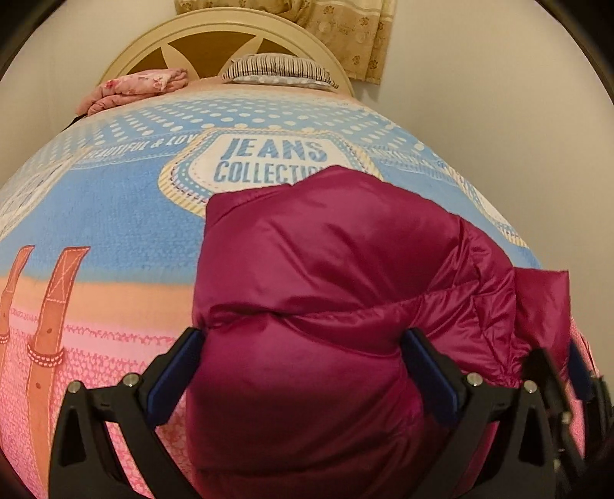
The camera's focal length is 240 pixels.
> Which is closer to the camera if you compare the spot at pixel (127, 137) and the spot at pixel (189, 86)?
It's the spot at pixel (127, 137).
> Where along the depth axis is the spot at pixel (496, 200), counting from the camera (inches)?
Roughly 38.1 inches from the viewpoint.
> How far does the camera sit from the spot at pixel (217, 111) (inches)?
Depth: 22.0 inches.
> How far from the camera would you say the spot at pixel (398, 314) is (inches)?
The depth is 4.4 inches.
